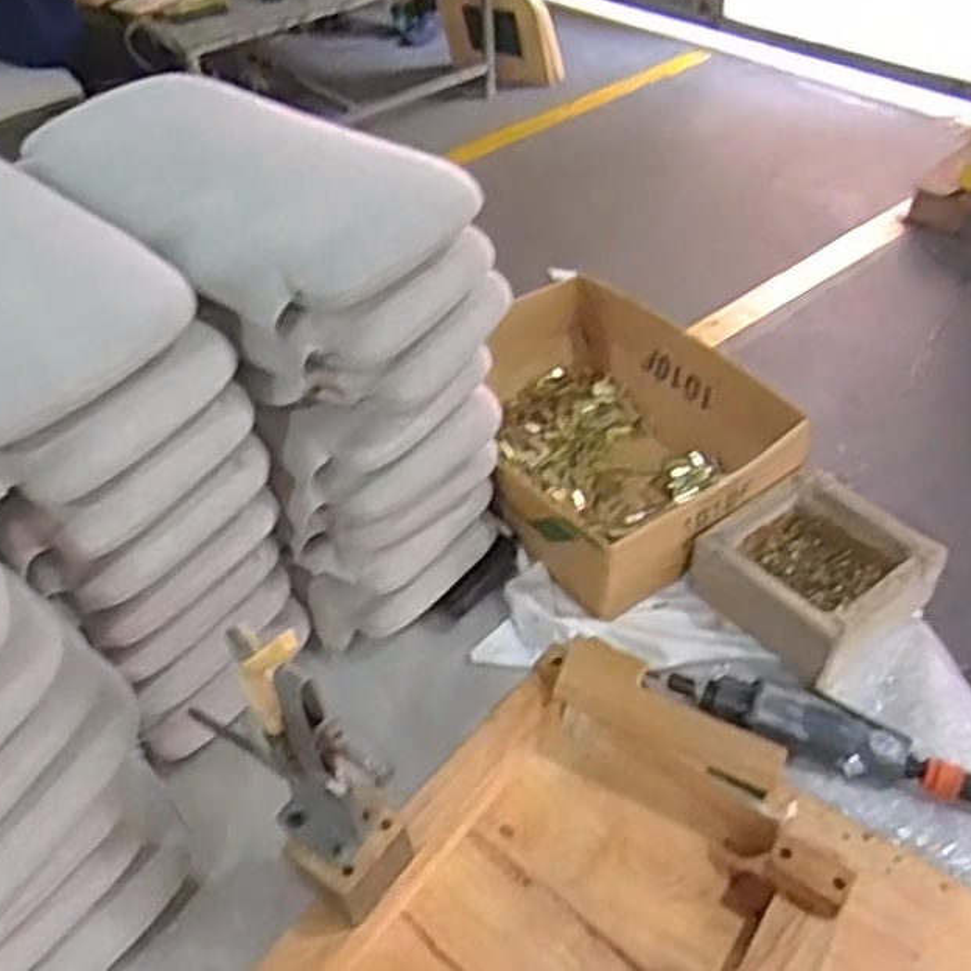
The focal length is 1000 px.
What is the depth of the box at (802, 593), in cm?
94.8
